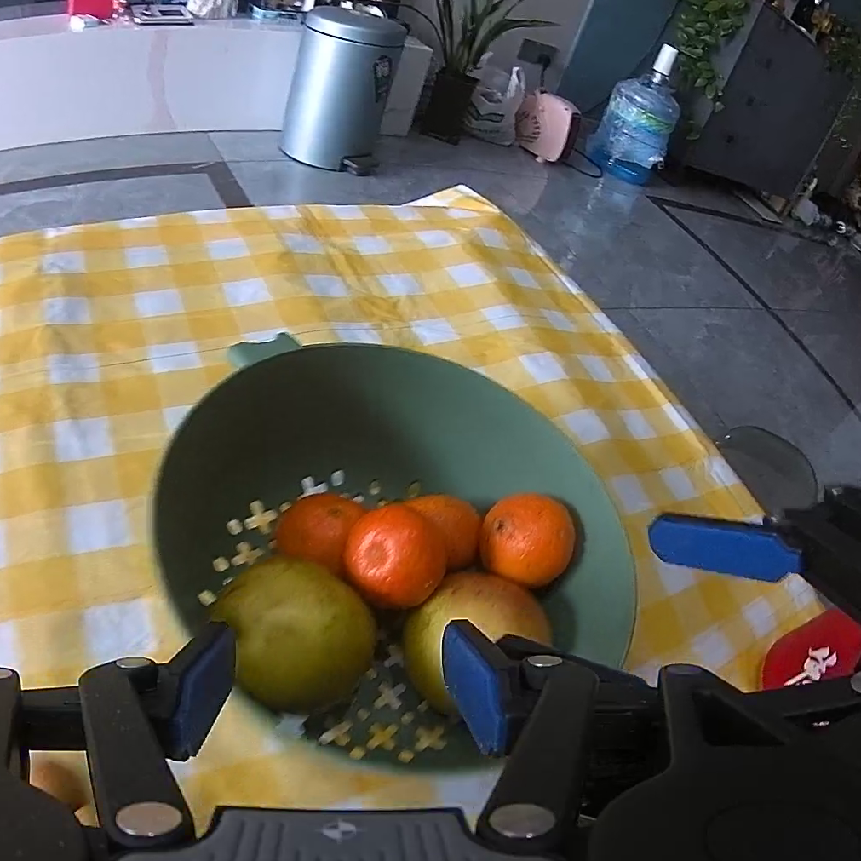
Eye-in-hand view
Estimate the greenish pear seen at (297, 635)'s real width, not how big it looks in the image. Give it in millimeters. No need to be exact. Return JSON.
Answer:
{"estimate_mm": 64}
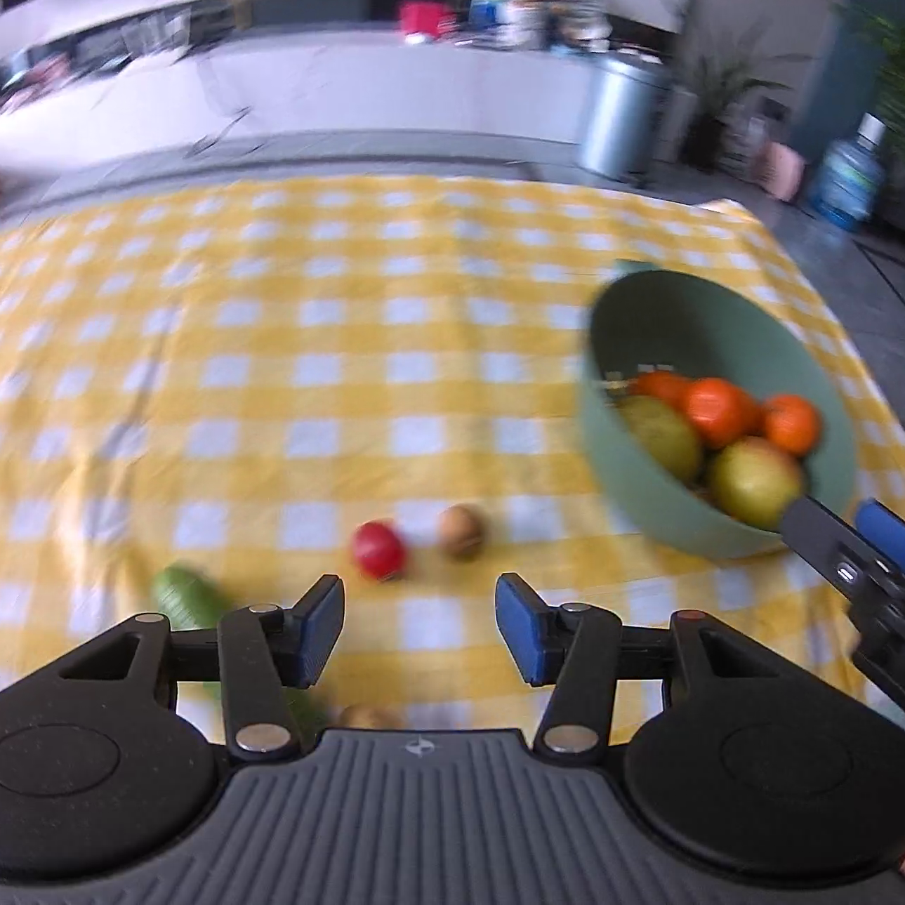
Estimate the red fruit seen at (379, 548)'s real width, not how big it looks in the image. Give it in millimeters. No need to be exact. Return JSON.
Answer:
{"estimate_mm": 27}
